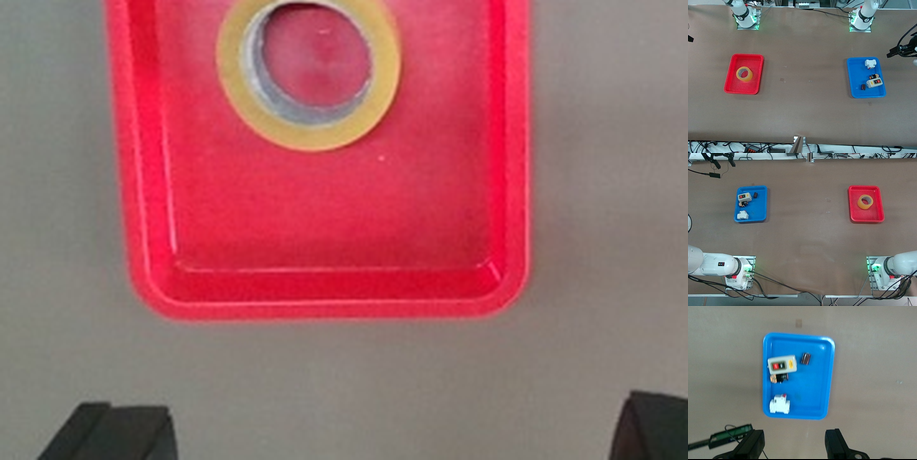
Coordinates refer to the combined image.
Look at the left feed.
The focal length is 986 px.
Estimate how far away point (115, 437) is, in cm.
19.7
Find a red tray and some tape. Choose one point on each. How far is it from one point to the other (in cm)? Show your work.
Red tray: at (194, 232), depth ≈ 67.0 cm
Tape: at (308, 131), depth ≈ 61.3 cm
Offset across the image ≈ 11.2 cm
Depth offset = 67.0 − 61.3 = 5.7 cm
Straight-line distance = √(offset across the image² + depth offset²) = √(11.2² + 5.7²) = 12.6 cm
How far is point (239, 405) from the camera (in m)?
0.697
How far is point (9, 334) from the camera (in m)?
0.688
